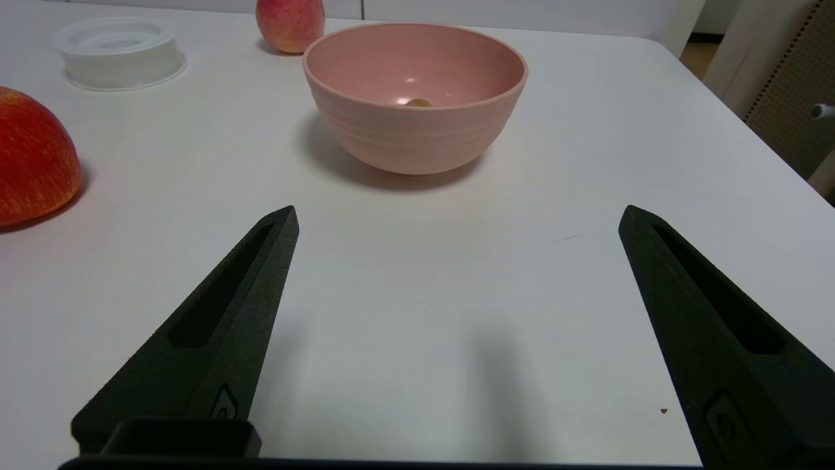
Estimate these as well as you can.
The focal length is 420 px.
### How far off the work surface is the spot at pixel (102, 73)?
1.5 cm.

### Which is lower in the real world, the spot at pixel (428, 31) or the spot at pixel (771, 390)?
The spot at pixel (428, 31).

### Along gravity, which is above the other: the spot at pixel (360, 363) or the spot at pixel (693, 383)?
The spot at pixel (693, 383).

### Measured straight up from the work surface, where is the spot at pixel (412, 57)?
5.1 cm.

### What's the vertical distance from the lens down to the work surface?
18.4 cm.

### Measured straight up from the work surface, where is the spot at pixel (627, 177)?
0.0 cm.

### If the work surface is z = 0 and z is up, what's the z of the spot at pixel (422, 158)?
3.5 cm.

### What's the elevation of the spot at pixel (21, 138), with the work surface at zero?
5.3 cm.

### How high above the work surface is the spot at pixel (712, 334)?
12.1 cm.

